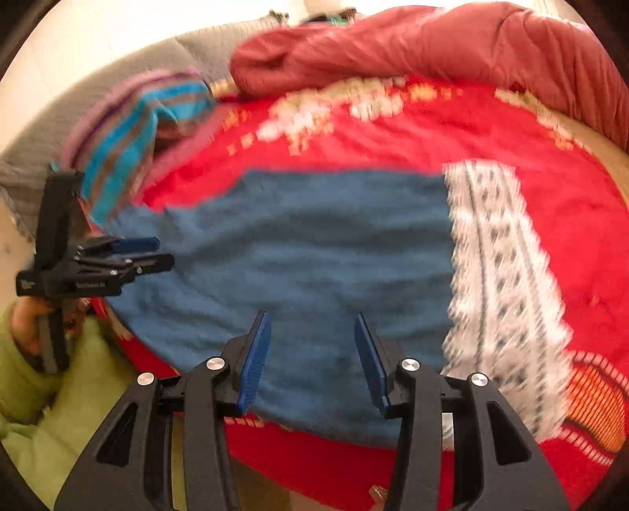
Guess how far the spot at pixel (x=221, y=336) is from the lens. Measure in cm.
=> 15.1cm.
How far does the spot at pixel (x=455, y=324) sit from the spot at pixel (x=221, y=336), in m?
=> 0.146m.
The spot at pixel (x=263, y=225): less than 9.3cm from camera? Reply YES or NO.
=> NO.
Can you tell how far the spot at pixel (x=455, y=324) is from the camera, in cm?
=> 10.9cm.
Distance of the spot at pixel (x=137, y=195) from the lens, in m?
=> 0.525m.
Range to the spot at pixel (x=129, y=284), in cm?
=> 23.1cm.
